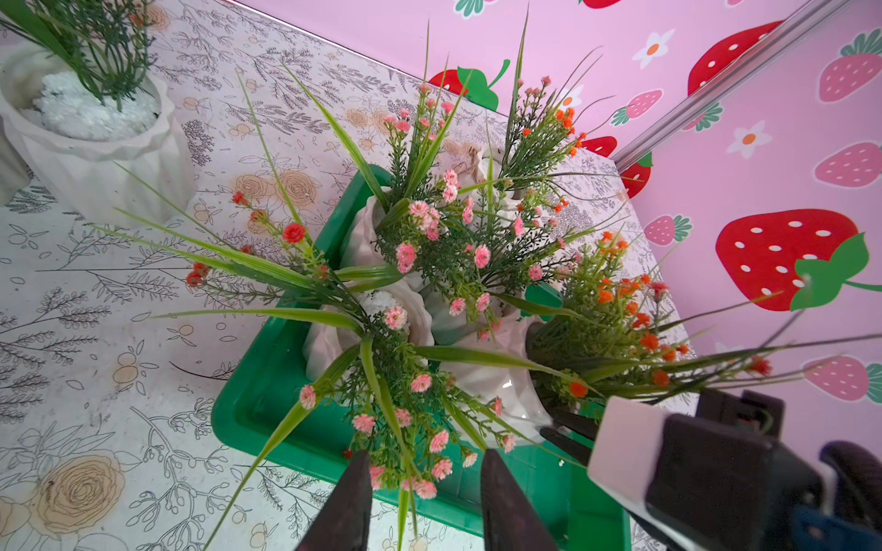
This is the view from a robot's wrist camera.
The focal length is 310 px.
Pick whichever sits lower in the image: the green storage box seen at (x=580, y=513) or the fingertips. the green storage box seen at (x=580, y=513)
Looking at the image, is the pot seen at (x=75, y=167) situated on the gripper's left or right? left
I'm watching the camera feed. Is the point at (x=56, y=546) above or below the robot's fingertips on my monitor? below
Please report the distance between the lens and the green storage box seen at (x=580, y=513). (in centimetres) 31.8
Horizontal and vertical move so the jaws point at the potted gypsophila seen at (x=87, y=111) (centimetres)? left by 22.4 / up by 9.3
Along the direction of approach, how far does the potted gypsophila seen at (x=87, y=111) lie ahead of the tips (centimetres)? 16.6
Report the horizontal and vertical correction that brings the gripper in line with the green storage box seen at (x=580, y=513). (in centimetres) right by 15.6 / down by 25.3
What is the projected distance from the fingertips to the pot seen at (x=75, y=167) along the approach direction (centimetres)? 13.3
